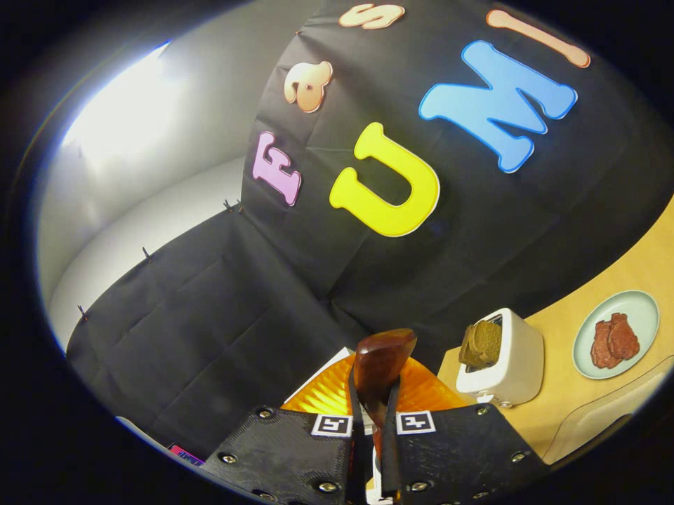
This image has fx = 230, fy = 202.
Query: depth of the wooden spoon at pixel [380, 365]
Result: Roughly 8.5 centimeters
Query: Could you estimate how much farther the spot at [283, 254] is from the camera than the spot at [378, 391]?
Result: Roughly 87.6 centimeters
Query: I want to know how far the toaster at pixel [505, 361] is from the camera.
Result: Roughly 24.3 centimeters
